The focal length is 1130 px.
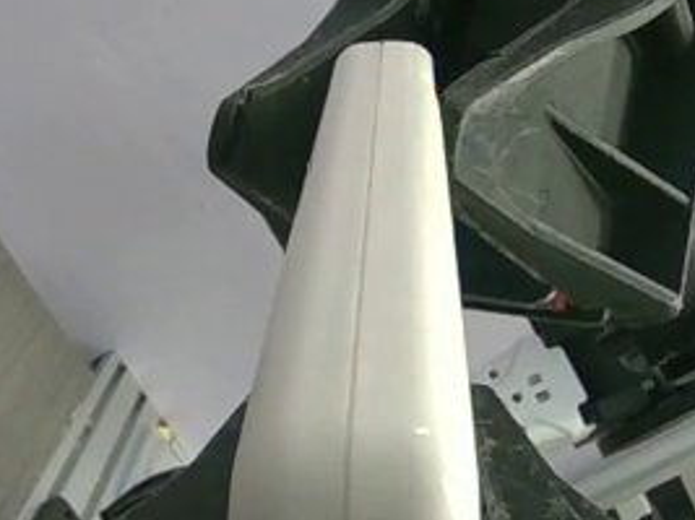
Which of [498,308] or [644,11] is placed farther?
[498,308]

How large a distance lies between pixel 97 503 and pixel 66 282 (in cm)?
19.2

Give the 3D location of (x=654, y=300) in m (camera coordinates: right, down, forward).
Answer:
(0.060, 0.008, 0.218)

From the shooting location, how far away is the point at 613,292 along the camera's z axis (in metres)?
0.21

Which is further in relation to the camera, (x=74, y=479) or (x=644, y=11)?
(x=74, y=479)

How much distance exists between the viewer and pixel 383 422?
7.7 cm

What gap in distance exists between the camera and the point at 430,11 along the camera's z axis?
0.25 meters

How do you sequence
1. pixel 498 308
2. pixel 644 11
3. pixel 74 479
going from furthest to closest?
pixel 74 479 → pixel 498 308 → pixel 644 11

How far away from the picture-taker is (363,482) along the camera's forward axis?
73 mm

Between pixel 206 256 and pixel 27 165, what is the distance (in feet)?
0.49

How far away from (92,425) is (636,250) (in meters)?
0.65

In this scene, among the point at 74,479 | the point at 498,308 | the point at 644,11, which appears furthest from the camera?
the point at 74,479

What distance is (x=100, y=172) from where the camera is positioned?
2.786 ft

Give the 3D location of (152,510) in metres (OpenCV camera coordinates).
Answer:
(-0.016, 0.021, 0.094)

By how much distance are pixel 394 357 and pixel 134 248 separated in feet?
2.63

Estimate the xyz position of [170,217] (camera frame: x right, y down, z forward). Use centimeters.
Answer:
(-13.4, -3.3, 86.2)

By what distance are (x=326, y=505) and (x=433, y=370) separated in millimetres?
16

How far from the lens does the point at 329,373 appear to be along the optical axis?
0.08 meters

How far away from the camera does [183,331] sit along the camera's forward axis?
0.89m

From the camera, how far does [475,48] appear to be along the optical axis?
0.27 m

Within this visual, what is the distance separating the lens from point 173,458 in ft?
3.00
